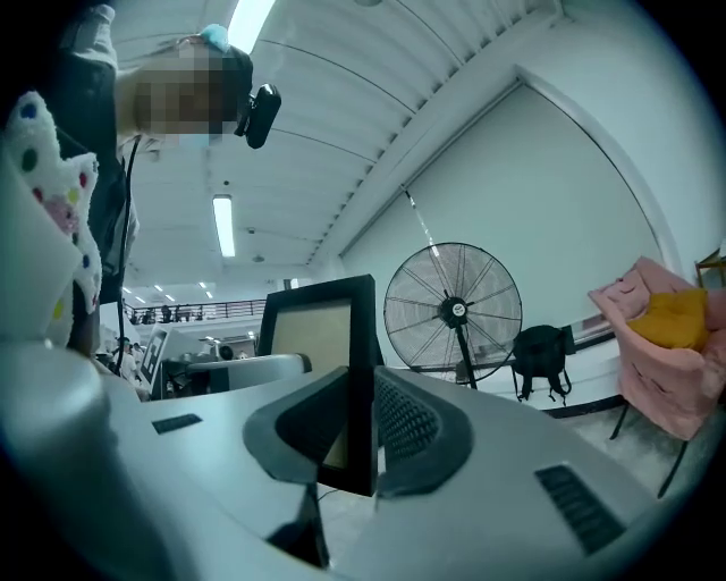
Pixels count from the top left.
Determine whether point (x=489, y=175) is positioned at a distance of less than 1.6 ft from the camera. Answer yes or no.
No

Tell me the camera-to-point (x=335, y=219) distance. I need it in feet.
9.0 ft

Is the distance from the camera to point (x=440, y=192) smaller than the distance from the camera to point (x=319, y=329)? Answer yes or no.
No

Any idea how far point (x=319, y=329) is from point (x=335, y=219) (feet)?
9.5 ft

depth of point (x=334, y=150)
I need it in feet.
5.2 ft

